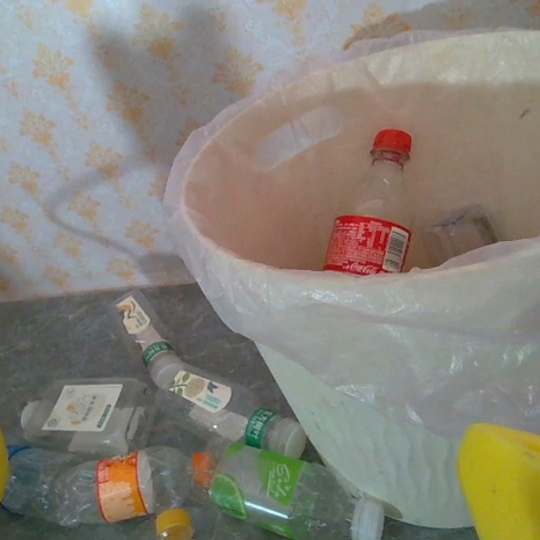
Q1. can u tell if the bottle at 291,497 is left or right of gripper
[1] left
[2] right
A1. 2

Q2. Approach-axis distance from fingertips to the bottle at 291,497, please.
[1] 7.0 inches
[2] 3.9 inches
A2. 1

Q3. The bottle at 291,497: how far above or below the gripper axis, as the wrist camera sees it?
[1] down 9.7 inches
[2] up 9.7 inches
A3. 1

